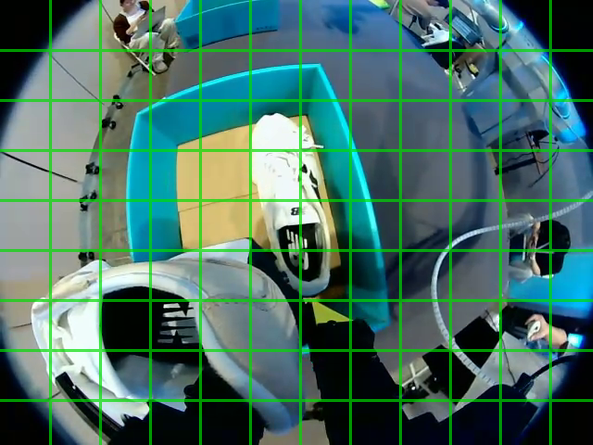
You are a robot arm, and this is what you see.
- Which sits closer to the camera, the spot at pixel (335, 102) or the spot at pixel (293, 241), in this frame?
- the spot at pixel (335, 102)
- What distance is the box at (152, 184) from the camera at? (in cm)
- 24.5 centimeters
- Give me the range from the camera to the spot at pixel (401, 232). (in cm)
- 34.9 centimeters
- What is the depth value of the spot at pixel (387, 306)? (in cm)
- 19.7 centimeters
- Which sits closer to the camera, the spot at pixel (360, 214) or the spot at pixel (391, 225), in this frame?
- the spot at pixel (360, 214)
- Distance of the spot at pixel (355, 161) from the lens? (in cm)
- 20.6 centimeters
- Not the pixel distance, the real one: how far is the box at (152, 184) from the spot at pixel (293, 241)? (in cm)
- 24.3 centimeters
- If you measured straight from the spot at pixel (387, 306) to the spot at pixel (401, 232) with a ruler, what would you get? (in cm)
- 20.1 centimeters
